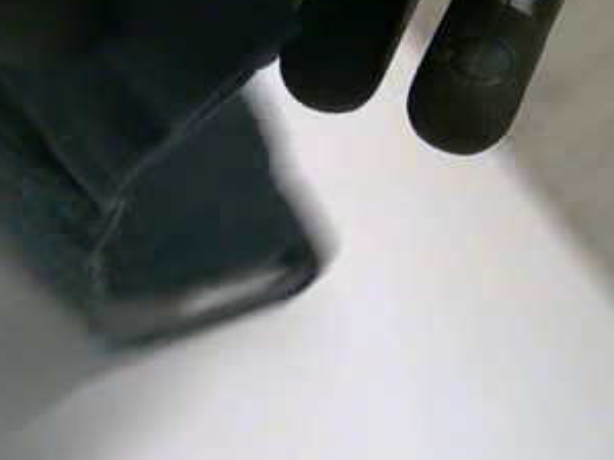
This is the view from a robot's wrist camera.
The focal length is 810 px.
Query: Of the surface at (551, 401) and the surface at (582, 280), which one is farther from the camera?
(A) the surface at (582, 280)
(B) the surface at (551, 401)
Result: A
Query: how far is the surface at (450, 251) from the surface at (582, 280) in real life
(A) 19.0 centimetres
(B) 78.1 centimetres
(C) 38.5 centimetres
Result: A
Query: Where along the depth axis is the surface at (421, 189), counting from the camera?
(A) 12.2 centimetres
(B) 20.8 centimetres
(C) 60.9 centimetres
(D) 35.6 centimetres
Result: C
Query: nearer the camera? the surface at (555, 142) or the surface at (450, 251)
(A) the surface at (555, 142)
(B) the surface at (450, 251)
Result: B
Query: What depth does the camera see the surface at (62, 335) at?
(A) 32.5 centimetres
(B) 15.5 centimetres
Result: A
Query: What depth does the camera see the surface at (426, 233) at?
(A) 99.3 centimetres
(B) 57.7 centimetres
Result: B
